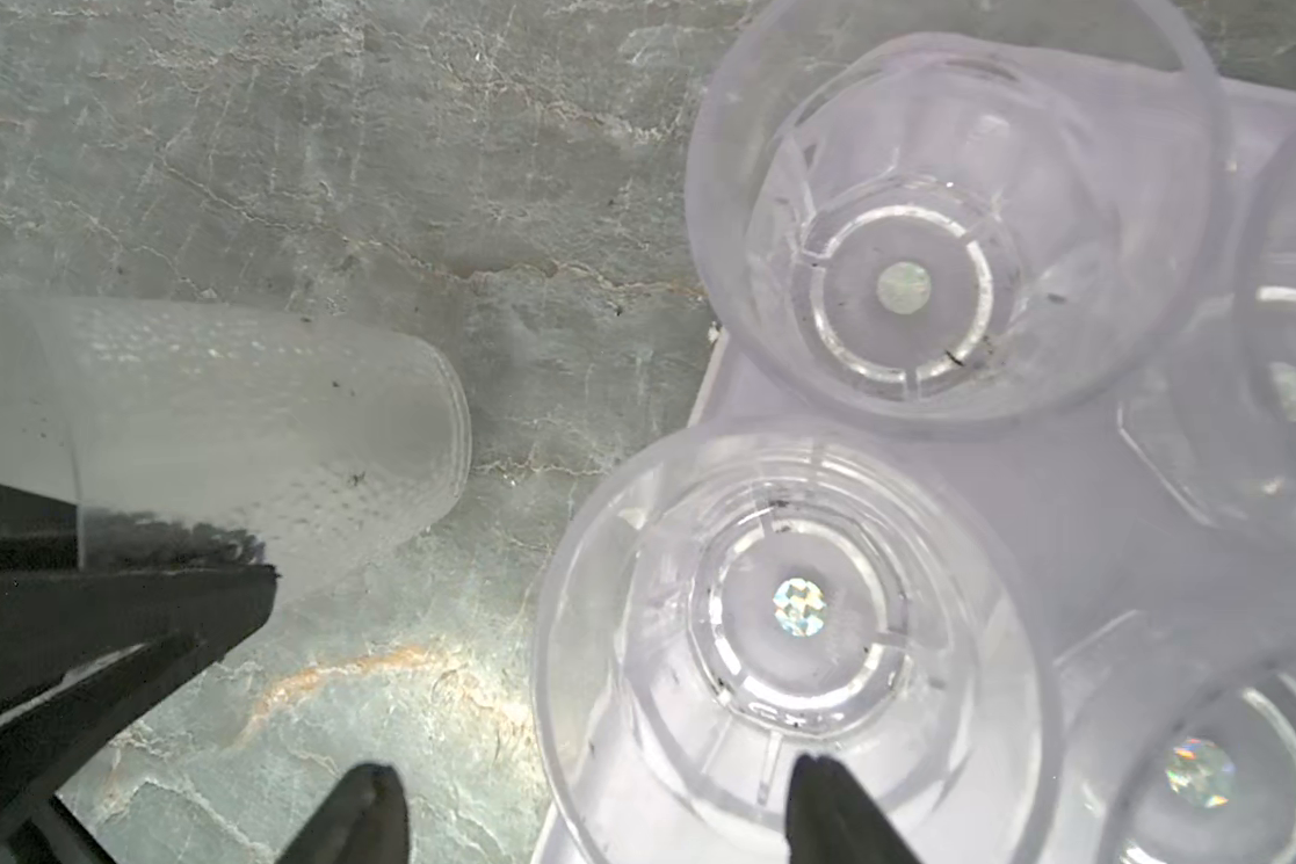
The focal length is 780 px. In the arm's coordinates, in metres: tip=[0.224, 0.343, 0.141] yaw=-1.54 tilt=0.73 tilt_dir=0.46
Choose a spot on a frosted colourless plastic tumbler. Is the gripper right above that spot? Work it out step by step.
Frosted colourless plastic tumbler: pixel (217, 423)
Where the gripper would land: (747, 634)
Error right in the picture ≈ -0.089 m
Error up in the picture ≈ 0.048 m
Picture right, in the arm's axes = (cos(yaw), sin(yaw)) = (cos(-1.54), sin(-1.54)) = (0.031, -1.000)
Picture up, in the arm's axes = (-sin(yaw), cos(yaw)) = (1.000, 0.031)
Move = error right * picture right + error up * picture up = -0.089 * (0.031, -1.000) + 0.048 * (1.000, 0.031) = (0.045, 0.090) m
Goal = tip + move = (0.224, 0.343) + (0.045, 0.090) = (0.269, 0.433) m
Distance to move = sqrt(0.045^2 + 0.090^2) = 0.101 m
Lined up (within 0.02 m)? 0.101 >= 0.02, so no
